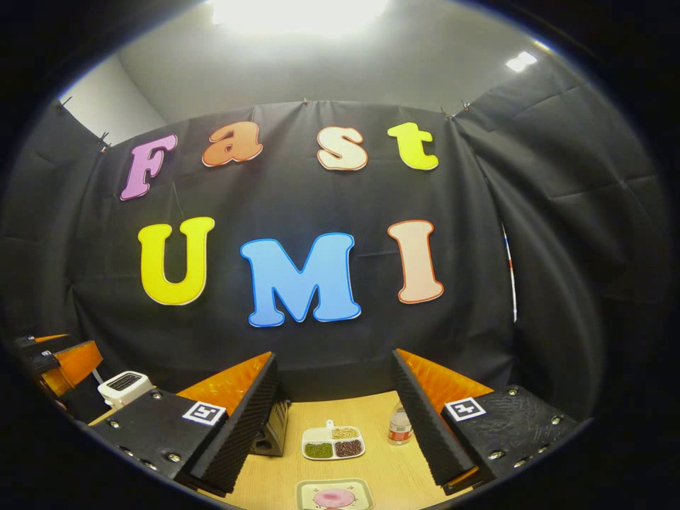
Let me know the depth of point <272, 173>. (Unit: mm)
634 mm

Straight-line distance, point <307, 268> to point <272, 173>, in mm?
349 mm

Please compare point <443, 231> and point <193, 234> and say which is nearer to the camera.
point <193, 234>

